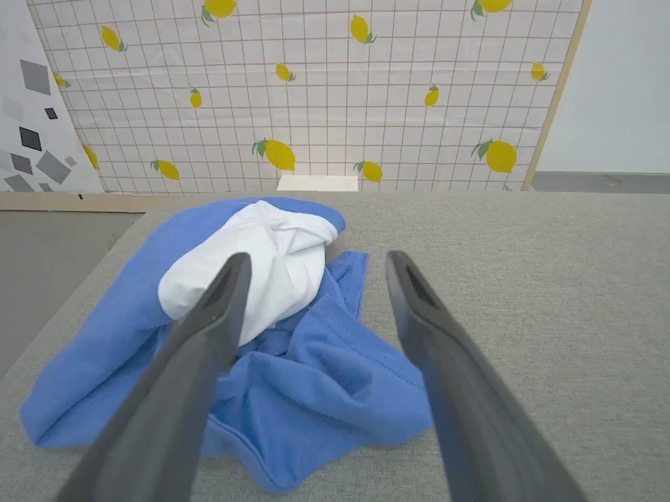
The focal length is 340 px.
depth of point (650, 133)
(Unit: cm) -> 110.0 centimeters
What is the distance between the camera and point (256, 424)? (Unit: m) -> 0.194 meters
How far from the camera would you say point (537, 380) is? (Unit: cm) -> 23.9 centimeters
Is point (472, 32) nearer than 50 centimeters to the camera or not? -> No
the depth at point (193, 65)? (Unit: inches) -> 31.8 inches
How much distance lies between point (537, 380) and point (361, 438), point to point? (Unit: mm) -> 125 millimeters
